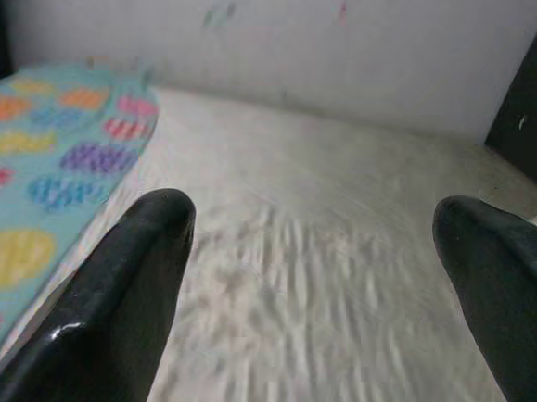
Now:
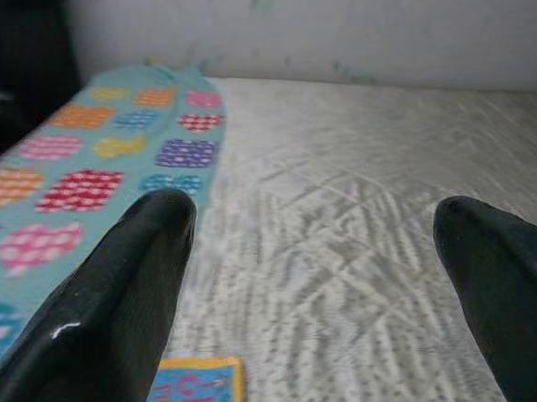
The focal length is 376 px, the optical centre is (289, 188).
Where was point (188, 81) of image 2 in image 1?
[127, 87]
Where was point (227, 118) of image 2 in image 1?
[156, 128]
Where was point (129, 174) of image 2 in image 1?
[20, 172]
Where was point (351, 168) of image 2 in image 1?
[269, 193]
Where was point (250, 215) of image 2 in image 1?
hidden
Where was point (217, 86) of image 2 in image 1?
[156, 95]
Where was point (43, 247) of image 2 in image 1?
out of view
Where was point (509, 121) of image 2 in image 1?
[441, 166]
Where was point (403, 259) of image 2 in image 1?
[293, 292]
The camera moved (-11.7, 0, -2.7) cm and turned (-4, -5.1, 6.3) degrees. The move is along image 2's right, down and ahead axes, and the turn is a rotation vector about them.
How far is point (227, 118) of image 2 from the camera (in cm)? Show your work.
Match in image 1: (156, 128)
Lens distortion: small
Without the rotation = (156, 128) rotated by (4, 5.1, -6.3) degrees = (184, 116)
Parallax in x = 184 - 227 = -43 px
Pixels from centre = 184 - 289 = -105 px
Depth = (focal length * move right - pixels from centre * move ahead) / parallax = (376 * (-11.7) - (-105) * (-2.7)) / (-43) = (-4399.2 - 283.5) / (-43) = -4682.7 / (-43) = 108.9 cm
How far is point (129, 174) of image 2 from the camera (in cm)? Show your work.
Match in image 1: (20, 172)
Lens distortion: small
Without the rotation = (20, 172) rotated by (4, 5.1, -6.3) degrees = (66, 174)
Parallax in x = 66 - 129 = -63 px
Pixels from centre = 66 - 289 = -223 px
Depth = (focal length * move right - pixels from centre * move ahead) / parallax = (376 * (-11.7) - (-223) * (-2.7)) / (-63) = (-4399.2 - 602.1) / (-63) = -5001.3 / (-63) = 79.4 cm
